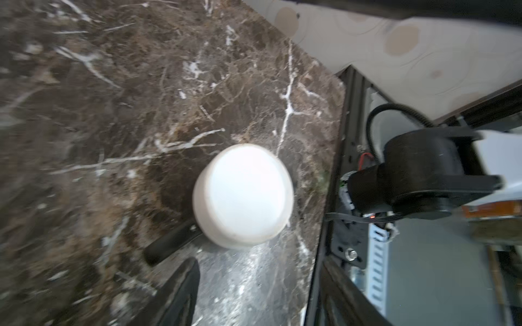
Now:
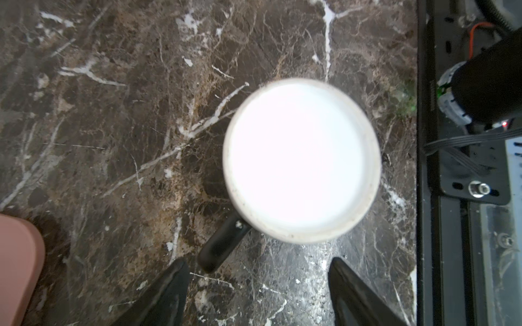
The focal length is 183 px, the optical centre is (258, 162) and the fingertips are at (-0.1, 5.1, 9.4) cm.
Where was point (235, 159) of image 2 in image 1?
[213, 186]
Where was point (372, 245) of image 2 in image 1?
[280, 280]
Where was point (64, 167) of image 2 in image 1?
[19, 131]
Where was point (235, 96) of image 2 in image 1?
[211, 134]
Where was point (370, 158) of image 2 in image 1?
[288, 206]
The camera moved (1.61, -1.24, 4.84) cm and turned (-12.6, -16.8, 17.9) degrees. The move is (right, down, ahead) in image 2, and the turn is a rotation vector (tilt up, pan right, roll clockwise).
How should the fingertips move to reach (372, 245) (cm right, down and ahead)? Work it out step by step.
Same point in image 1: (280, 280)
Lens distortion: small, but non-square pixels can throw off triangulation
Depth by eye ≈ 17.0 cm
Right of the camera ≈ 10.6 cm
Down from the camera ≈ 7.2 cm
From the fingertips = (right, down, depth) - fingertips = (10.6, 7.2, 17.0) - (-0.1, 5.1, 9.4) = (10.7, 2.1, 7.6) cm
If I closed now, would that point be between the fingertips? no
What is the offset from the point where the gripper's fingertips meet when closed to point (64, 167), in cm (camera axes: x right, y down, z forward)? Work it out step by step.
Same point in image 1: (19, 131)
Lens distortion: small
Corrected for the turn = (19, 131) rotated by (12.6, 16.8, -17.9) degrees = (120, 153)
Disparity in x = 120 - 64 = 56 px
Pixels from centre = 120 - 258 = -138 px
Depth = (focal length × move right - pixels from centre × move ahead) / disparity = (183 × 1.61 - (-138) × 4.84) / 56 = (294.63 - (-667.92)) / 56 = 962.55 / 56 = 17.2 cm
Right of the camera = (x - centre x) × depth / focal length = (64 - 258) × 17.2 / 183 = -18.2 cm
Down from the camera = (y - centre y) × depth / focal length = (167 - 162) × 17.2 / 183 = 0.5 cm
From the fingertips = (right, down, depth) - fingertips = (-18.2, 0.5, 17.2) - (-0.1, 5.1, 9.4) = (-18.1, -4.6, 7.8) cm
If I closed now, would that point be between the fingertips? no
